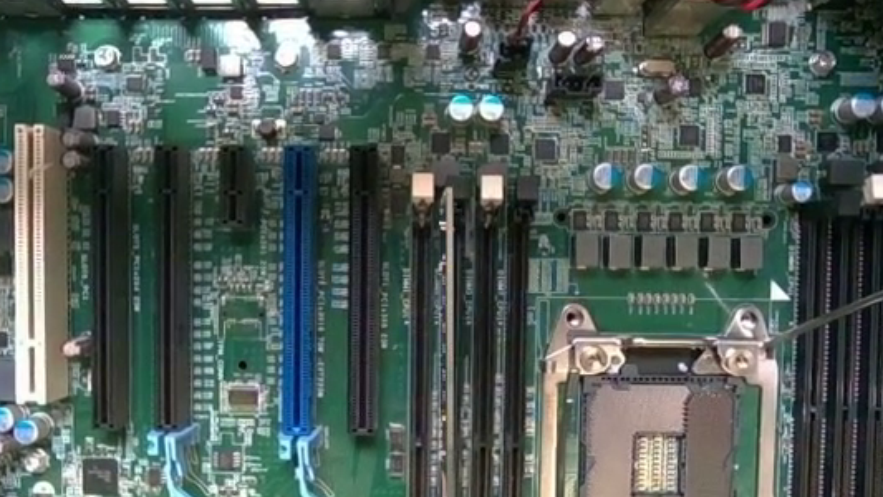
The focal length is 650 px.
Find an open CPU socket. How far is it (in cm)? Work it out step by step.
Pixel: (656, 463)
Edges: (540, 469), (774, 471)
Apparent size = sqrt((774 - 540)^2 + (471 - 469)^2) = 234 px
True size ≈ 7.6 cm
Distance = focal length * true size / apparent size = 650 * 7.6 / 234 = 21.1 cm
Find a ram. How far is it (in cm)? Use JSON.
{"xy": [451, 320], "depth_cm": 20.6}
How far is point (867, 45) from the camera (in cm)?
20.7
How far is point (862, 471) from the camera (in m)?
0.210
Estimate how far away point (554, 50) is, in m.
0.203
